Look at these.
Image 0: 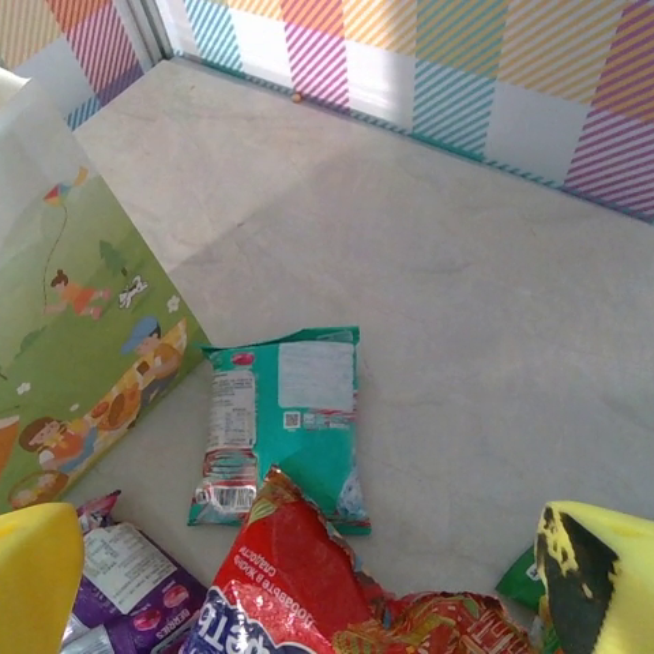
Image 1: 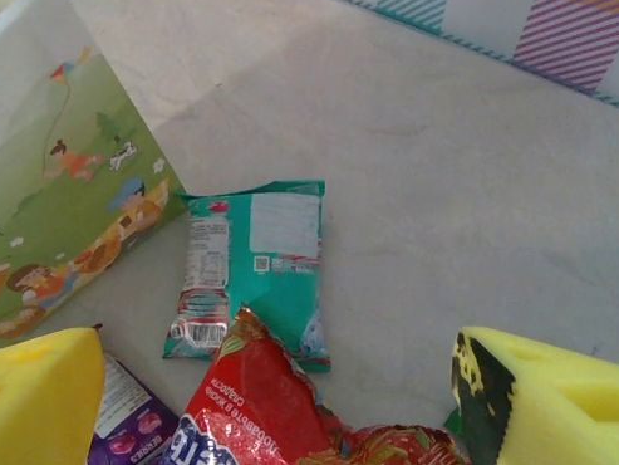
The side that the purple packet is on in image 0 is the left.
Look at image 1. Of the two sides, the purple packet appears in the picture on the left.
